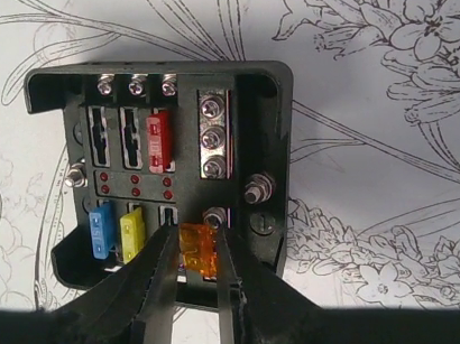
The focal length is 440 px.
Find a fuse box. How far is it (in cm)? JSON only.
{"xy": [180, 143], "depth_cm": 14.6}
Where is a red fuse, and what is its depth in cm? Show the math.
Position in the image: (157, 123)
Opposite edges: (159, 112), (159, 173)
Size in pixels = 173 − 112 = 61 px
Physical size ≈ 2.0 cm
Depth = focal length × physical size ÷ size in pixels = 440 × 2.0 ÷ 61 = 14.4 cm
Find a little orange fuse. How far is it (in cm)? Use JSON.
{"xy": [196, 241], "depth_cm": 15.4}
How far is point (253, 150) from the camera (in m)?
0.146
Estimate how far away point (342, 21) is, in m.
0.145
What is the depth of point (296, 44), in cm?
15.1
